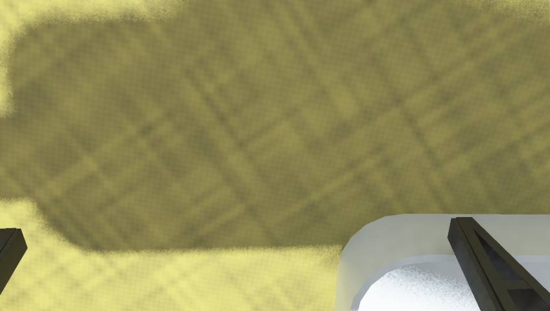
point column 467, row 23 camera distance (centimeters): 13.8
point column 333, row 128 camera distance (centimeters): 14.8
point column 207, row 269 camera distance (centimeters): 16.3
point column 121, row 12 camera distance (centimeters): 13.6
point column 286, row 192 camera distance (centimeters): 15.4
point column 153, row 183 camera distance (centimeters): 15.3
